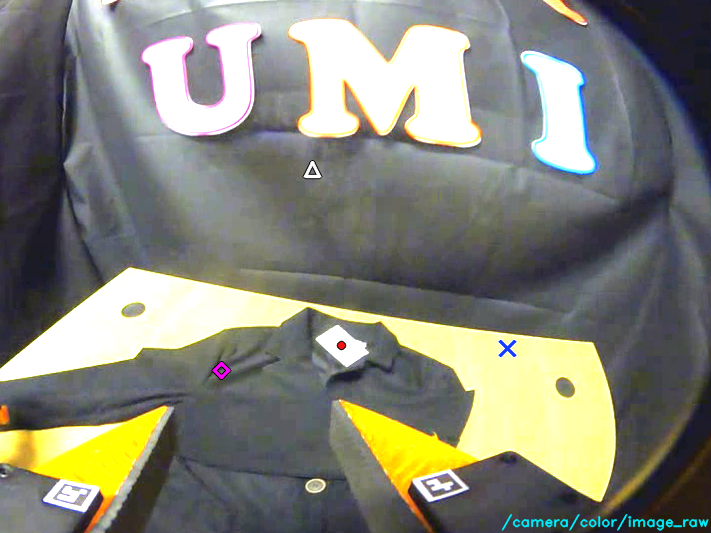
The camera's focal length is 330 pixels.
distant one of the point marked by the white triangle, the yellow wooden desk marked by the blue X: the point marked by the white triangle
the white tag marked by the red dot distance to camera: 51.1 cm
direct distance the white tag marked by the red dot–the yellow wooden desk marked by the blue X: 32.8 cm
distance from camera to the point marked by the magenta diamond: 41.6 cm
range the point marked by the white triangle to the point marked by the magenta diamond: 48.8 cm
